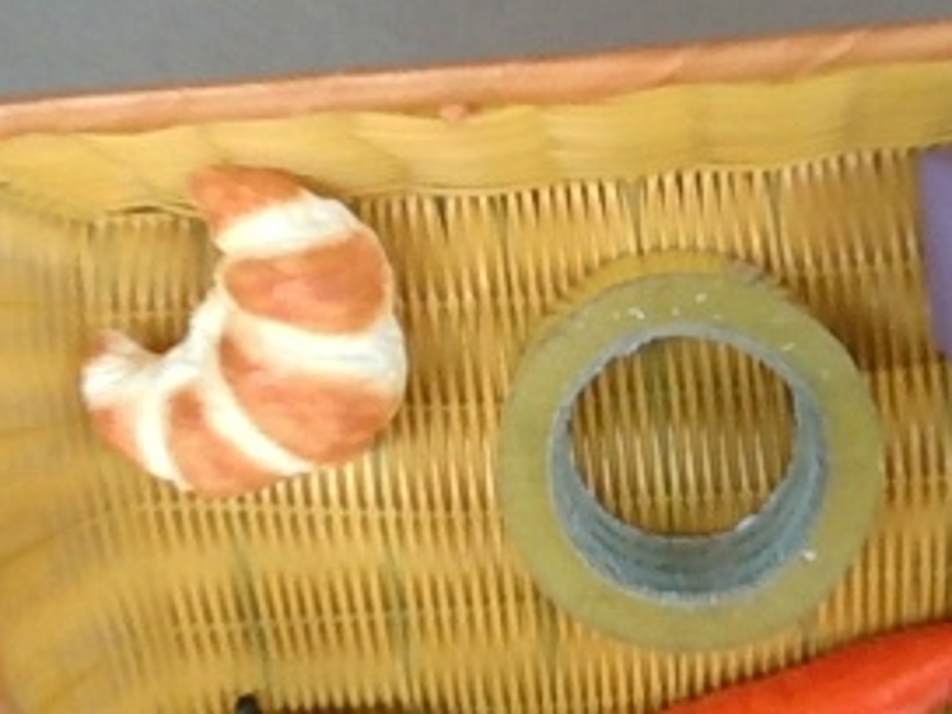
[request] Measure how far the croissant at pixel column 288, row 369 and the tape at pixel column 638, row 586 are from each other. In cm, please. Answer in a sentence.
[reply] The vector from the croissant at pixel column 288, row 369 to the tape at pixel column 638, row 586 has a length of 11.9cm.
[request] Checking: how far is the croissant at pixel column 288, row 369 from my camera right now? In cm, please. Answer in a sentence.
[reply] From the viewpoint of this photo, the croissant at pixel column 288, row 369 is 37.9cm away.
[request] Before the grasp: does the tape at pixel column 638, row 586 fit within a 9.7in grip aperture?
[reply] yes
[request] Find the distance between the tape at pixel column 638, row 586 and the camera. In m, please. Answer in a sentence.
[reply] The tape at pixel column 638, row 586 sits 0.402m from the camera.
